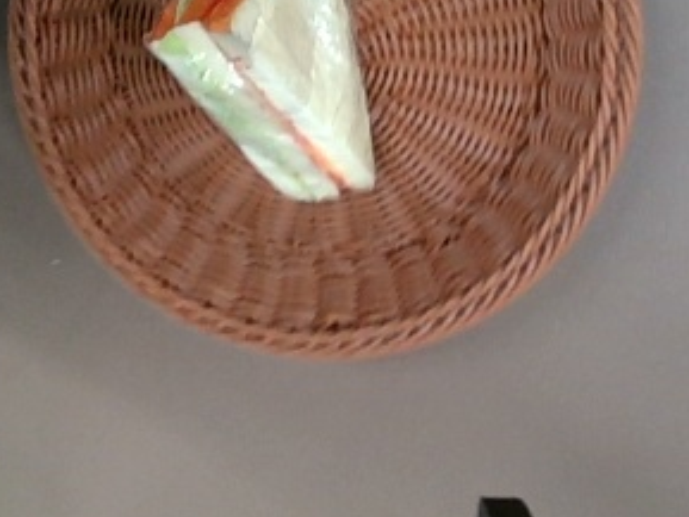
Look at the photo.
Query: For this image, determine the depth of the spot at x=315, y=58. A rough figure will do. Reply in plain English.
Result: It's about 0.39m away.
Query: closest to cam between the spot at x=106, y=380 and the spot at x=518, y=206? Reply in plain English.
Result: Pretty sure it's the spot at x=518, y=206.
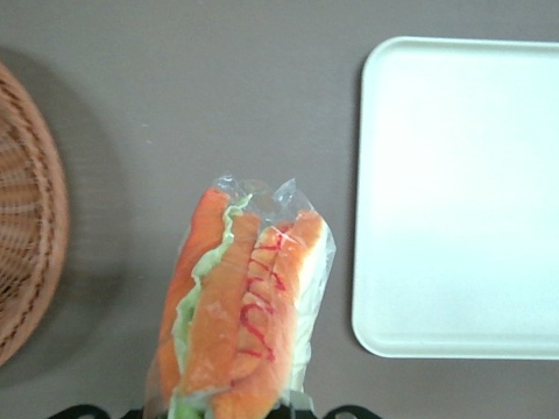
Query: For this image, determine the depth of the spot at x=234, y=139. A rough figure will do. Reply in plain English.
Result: It's about 0.38m away.
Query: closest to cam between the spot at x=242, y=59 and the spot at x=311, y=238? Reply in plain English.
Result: Pretty sure it's the spot at x=311, y=238.
